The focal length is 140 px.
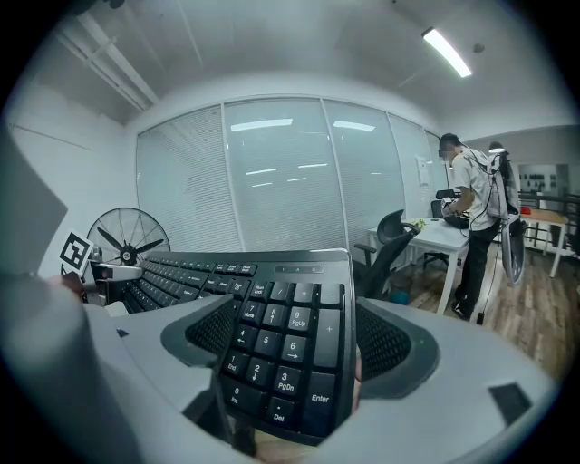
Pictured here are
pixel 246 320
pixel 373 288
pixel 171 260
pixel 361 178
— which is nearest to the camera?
pixel 246 320

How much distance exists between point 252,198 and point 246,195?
0.064m

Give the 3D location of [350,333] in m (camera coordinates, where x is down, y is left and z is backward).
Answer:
(0.059, -0.034, -0.064)

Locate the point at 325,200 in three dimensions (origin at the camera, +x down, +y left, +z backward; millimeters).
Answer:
(-288, -325, -1249)

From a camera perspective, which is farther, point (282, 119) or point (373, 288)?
point (282, 119)

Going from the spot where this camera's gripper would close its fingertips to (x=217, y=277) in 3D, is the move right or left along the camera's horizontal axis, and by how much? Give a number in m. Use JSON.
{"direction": "left", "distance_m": 0.057}

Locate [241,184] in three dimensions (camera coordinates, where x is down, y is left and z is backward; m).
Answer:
(-0.407, 0.431, -1.111)

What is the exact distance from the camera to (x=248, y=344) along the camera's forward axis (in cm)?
6.6

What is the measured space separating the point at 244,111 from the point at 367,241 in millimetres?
1820

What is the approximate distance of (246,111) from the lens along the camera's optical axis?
1.006 metres

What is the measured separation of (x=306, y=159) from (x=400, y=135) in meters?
1.407

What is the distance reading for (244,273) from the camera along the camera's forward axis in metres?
0.107

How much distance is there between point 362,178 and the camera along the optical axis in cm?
127.0

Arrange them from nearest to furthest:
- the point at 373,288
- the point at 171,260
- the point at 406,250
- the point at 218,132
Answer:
the point at 171,260 < the point at 373,288 < the point at 218,132 < the point at 406,250

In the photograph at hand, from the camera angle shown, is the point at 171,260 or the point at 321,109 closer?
the point at 171,260

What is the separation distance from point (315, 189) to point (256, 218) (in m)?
0.604

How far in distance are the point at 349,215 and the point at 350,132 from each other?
0.879m

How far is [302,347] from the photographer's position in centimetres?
6.1

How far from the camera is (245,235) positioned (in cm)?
117.9

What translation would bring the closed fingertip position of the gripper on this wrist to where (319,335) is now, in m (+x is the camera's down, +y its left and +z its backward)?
(0.006, -0.023, 0.042)

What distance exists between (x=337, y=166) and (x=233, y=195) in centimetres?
100.9

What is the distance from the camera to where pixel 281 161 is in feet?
3.724

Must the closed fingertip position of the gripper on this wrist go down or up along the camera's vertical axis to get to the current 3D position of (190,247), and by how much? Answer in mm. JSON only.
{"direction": "down", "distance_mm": 103}

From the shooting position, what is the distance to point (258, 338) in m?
0.069

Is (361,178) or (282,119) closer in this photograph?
(282,119)

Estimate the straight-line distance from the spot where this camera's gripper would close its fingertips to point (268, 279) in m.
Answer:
0.020

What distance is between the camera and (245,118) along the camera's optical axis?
1018mm
